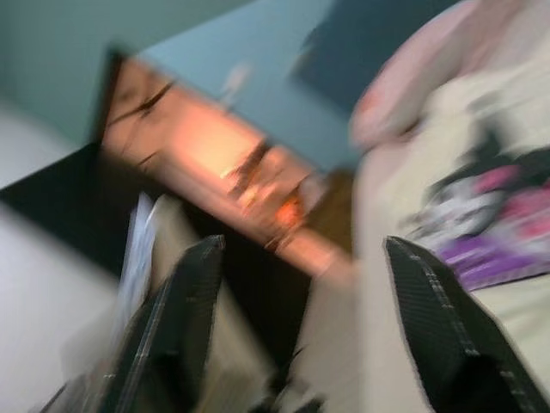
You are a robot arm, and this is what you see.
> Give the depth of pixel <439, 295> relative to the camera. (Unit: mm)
80
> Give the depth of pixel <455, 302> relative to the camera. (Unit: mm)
78
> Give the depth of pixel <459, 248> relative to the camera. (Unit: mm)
348
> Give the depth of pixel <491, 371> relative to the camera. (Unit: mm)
67
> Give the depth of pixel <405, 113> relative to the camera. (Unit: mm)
890
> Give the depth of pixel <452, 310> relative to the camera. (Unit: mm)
76
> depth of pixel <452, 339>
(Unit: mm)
73
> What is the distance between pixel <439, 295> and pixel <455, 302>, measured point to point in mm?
3
